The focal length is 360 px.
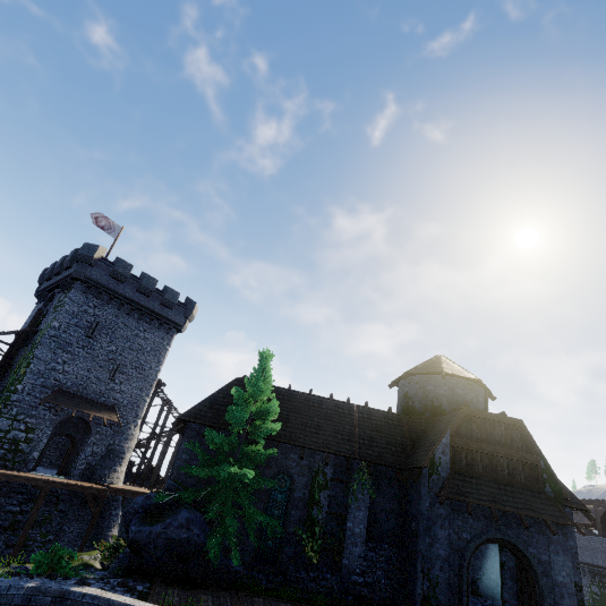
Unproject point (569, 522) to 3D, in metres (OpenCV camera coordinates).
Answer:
(11.50, 9.49, 15.60)

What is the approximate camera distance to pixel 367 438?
2013 cm

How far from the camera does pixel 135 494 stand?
28.3m

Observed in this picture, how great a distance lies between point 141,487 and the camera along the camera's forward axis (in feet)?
108

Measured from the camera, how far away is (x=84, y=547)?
25.6 meters

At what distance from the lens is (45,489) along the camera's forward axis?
2426cm

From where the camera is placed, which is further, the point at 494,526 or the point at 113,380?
the point at 113,380

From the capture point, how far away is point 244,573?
16476mm

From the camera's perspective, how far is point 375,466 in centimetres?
1935

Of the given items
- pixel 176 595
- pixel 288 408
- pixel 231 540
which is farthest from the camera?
pixel 288 408

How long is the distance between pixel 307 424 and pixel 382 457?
4307 mm

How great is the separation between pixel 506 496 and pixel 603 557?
34.8m

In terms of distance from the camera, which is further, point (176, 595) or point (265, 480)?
point (265, 480)

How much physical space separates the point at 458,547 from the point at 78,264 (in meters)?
32.1

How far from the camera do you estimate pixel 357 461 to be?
755 inches

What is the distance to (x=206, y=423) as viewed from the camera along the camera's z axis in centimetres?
1896

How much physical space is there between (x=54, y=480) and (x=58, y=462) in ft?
37.3

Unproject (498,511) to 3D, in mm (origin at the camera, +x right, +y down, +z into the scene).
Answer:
(8773, 9323, 16215)

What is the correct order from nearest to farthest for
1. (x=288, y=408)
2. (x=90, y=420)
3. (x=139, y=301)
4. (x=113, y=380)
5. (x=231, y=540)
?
(x=231, y=540) < (x=288, y=408) < (x=90, y=420) < (x=113, y=380) < (x=139, y=301)

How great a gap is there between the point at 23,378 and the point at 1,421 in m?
2.96

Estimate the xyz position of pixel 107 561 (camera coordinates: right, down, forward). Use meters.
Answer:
(-11.24, 14.88, 21.45)

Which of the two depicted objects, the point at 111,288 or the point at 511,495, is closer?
the point at 511,495

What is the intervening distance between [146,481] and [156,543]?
29.0m
